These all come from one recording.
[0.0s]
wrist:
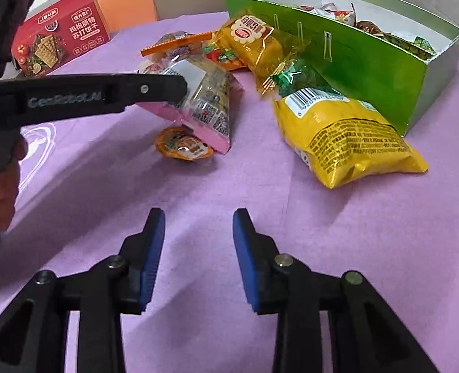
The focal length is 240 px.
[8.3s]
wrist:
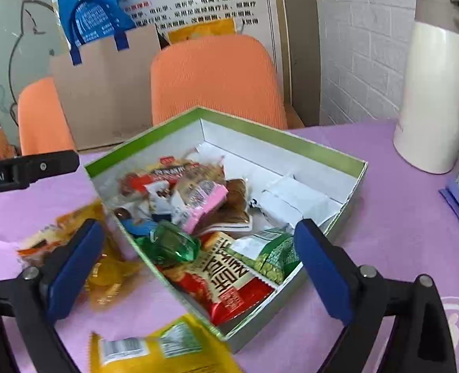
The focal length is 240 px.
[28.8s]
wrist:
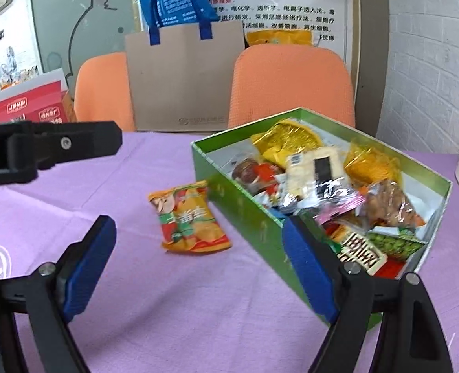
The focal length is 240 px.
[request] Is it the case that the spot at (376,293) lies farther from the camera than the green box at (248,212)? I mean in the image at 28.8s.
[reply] No.
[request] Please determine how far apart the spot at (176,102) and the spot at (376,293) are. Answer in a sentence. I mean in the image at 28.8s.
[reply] Taking depth into account, the spot at (176,102) and the spot at (376,293) are 0.821 metres apart.
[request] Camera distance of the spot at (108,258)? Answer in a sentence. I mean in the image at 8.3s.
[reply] Measured from the camera, the spot at (108,258) is 0.196 metres away.
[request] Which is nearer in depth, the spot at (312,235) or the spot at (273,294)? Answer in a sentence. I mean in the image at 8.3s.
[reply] Of the spot at (312,235) and the spot at (273,294), the shallower in depth is the spot at (312,235).
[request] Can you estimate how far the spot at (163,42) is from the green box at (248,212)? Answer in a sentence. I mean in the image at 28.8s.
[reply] The distance from the green box at (248,212) to the spot at (163,42) is 0.700 metres.
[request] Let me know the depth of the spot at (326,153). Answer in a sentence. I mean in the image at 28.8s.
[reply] The z-distance from the camera to the spot at (326,153) is 0.237 metres.
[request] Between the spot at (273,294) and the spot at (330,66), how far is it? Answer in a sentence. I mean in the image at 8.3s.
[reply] A string stretched from the spot at (330,66) to the spot at (273,294) would measure 0.894 metres.
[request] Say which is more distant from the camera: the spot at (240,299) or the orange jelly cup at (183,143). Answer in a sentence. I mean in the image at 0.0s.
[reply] Comparing how far the spot at (240,299) and the orange jelly cup at (183,143) are from the camera, the farther is the orange jelly cup at (183,143).
